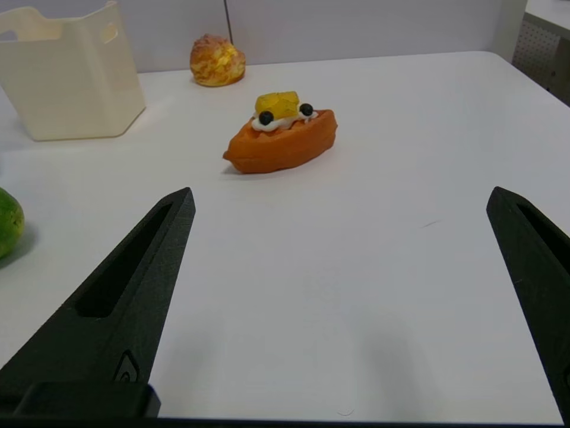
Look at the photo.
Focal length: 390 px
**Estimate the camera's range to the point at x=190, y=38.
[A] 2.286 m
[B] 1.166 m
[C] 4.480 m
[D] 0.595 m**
[D] 0.595 m

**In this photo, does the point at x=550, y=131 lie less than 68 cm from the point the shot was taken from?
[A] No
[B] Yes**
[B] Yes

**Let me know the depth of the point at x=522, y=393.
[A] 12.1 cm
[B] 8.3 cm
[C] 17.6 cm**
[C] 17.6 cm

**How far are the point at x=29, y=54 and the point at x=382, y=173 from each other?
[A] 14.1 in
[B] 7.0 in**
[A] 14.1 in

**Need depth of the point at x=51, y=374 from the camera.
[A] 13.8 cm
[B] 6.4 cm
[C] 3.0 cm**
[B] 6.4 cm

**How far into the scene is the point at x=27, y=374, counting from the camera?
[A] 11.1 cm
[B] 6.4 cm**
[B] 6.4 cm

